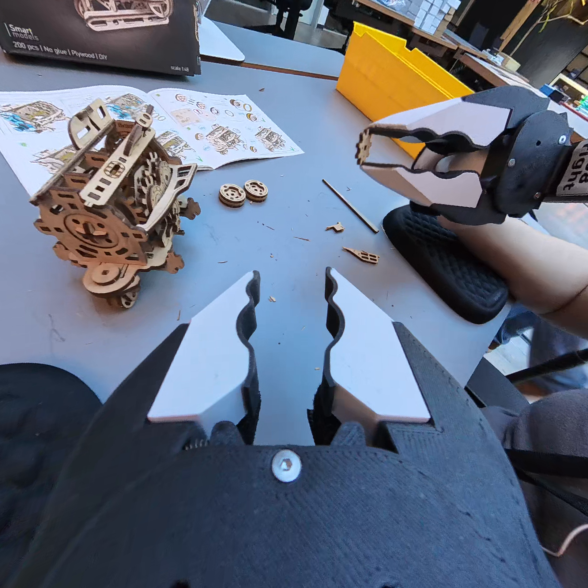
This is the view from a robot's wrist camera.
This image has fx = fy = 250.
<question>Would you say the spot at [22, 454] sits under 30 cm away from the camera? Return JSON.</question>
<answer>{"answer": true}</answer>
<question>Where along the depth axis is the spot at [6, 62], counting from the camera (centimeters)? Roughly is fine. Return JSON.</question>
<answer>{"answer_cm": 25}</answer>
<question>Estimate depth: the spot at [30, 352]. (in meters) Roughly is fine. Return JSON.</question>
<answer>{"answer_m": 0.14}</answer>
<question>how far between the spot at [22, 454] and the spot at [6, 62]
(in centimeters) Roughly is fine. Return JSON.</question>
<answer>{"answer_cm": 37}</answer>
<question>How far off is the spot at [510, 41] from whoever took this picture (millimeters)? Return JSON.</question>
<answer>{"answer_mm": 4867}</answer>
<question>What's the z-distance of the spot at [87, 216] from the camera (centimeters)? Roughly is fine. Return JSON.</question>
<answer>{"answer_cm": 12}</answer>
